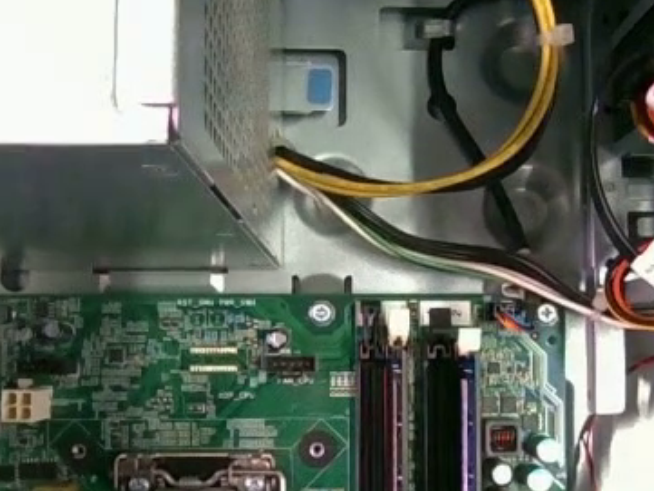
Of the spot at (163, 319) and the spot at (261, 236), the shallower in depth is the spot at (261, 236).
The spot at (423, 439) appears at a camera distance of 22.0 cm.
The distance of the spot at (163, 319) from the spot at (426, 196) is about 9.6 cm.
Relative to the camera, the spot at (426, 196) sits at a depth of 24.6 cm.
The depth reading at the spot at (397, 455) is 21.8 cm.
